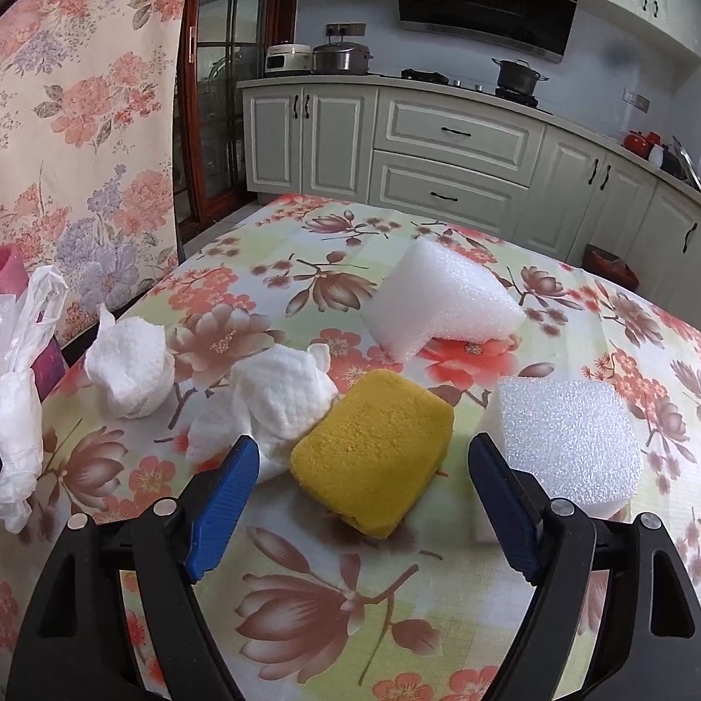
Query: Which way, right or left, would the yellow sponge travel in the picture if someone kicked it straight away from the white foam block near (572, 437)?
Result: left
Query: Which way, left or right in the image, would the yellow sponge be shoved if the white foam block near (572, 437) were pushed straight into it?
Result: left
